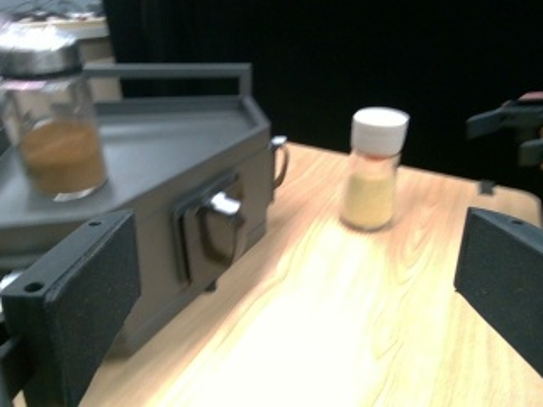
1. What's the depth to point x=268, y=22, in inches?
47.9 in.
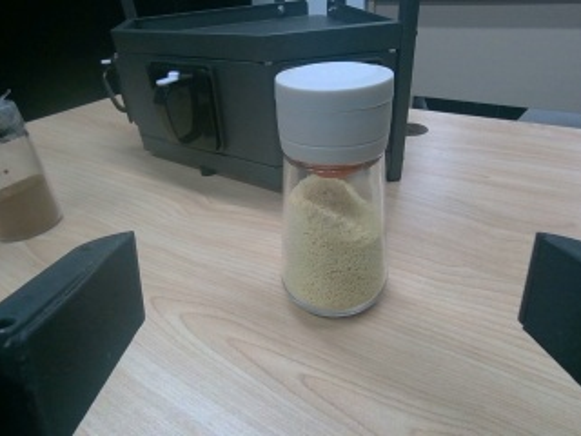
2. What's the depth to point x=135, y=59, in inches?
16.6 in.
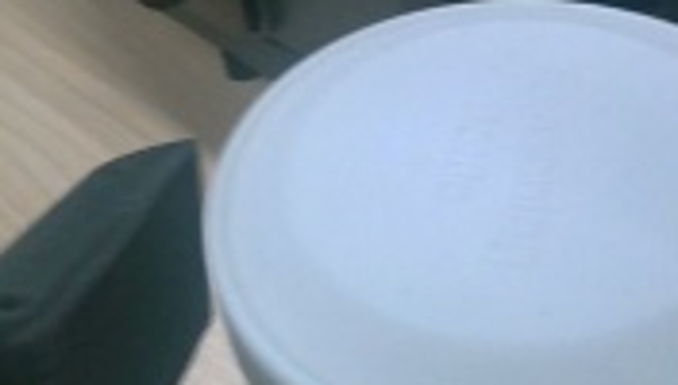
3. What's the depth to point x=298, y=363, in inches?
3.2 in.
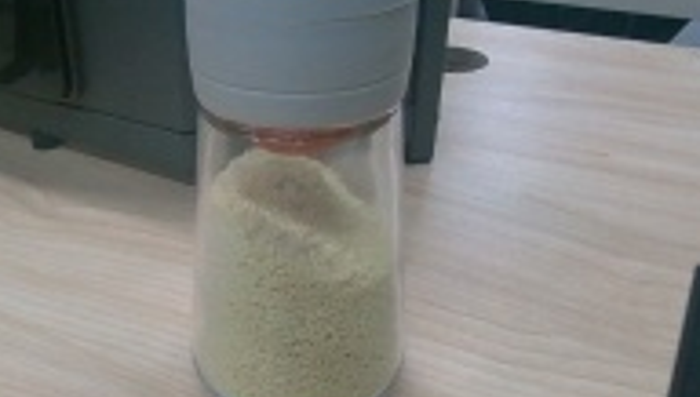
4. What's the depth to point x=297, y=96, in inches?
7.6 in.
